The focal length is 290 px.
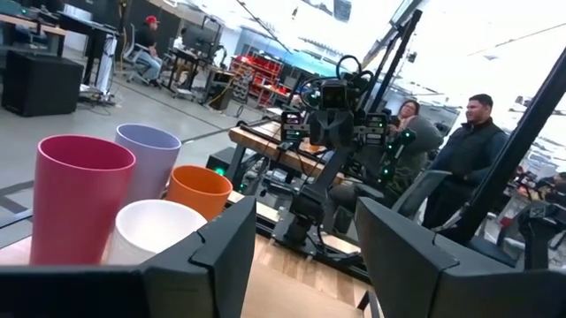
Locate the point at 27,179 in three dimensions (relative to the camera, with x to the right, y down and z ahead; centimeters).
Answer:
(-178.6, 12.7, 196.8)

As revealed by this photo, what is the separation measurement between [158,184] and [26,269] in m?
0.34

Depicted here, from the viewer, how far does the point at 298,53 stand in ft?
17.28

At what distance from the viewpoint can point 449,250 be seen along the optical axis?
65mm

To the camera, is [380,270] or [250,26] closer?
[380,270]

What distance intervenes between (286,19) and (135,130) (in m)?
5.43

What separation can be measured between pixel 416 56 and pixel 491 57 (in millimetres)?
1070

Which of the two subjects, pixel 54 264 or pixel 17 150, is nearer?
pixel 54 264

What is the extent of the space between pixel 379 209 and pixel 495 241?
4.03 m

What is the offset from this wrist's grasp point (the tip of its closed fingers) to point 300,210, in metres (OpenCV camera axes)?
(0.031, 0.112, 0.654)

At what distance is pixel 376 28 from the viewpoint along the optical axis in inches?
194.60

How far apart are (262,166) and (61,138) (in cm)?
273.6

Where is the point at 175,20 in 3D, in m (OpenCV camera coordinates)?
(-2.018, -2.603, 5.246)

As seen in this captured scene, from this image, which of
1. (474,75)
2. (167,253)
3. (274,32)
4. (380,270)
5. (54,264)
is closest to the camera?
(167,253)

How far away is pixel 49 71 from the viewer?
2.83 meters

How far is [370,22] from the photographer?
4.92 meters

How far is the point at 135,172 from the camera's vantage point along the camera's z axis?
33.3 cm

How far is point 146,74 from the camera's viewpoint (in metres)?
5.40

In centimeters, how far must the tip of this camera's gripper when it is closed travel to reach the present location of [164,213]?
24.0

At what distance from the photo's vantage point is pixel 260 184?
3.01m

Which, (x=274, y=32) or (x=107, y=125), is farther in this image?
(x=274, y=32)

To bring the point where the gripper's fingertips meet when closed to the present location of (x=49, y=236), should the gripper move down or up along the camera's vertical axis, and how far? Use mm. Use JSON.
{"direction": "down", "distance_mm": 48}

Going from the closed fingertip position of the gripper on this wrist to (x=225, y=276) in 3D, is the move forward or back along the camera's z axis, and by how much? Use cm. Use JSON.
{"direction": "back", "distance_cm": 4.4}

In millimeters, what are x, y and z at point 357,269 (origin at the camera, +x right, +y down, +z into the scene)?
(196, 291, 767)

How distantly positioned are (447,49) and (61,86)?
5319 mm

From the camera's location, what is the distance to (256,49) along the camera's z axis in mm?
5396

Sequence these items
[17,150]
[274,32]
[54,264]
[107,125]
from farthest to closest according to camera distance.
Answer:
[274,32]
[107,125]
[17,150]
[54,264]
